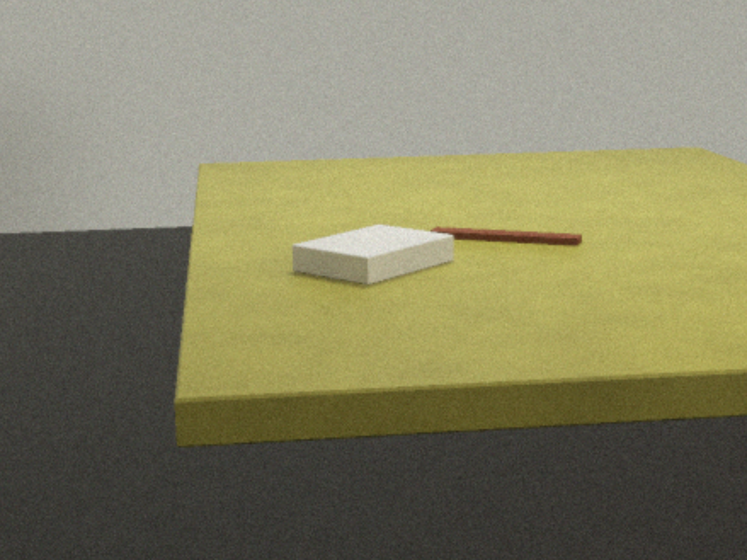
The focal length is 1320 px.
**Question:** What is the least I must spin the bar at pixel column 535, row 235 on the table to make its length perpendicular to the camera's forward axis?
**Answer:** ~20 degrees

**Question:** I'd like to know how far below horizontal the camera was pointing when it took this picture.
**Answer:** ~13 degrees

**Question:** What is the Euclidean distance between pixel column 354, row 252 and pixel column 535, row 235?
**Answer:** ~204 millimeters

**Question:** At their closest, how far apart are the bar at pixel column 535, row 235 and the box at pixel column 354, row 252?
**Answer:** ~63 millimeters

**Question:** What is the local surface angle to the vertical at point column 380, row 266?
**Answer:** ~0 degrees

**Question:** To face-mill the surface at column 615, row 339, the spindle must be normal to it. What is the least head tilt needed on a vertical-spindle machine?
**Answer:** ~0 degrees

